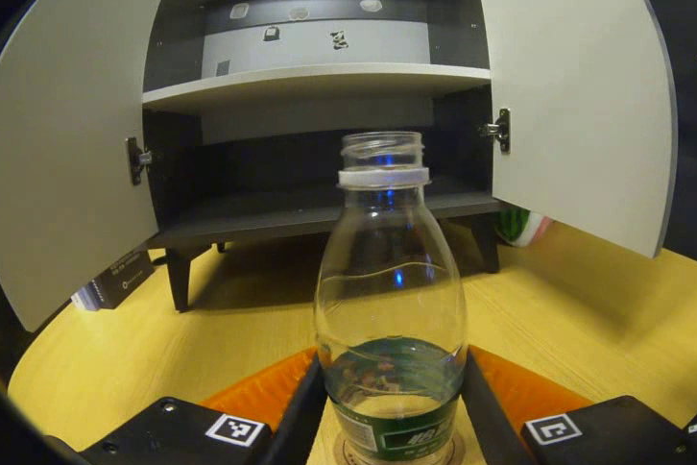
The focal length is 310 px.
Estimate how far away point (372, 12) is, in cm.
53.3
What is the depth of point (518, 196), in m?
0.354
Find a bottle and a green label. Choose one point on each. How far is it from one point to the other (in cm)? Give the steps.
Bottle: pixel (388, 300), depth ≈ 10.2 cm
Green label: pixel (392, 439), depth ≈ 9.9 cm
Difference in the image plane ≈ 7.5 cm
Depth difference = 10.2 - 9.9 = 0.3 cm
Straight-line distance = √(difference in the image plane² + depth difference²) = √(7.5² + 0.3²) = 7.5 cm
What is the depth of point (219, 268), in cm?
45.2
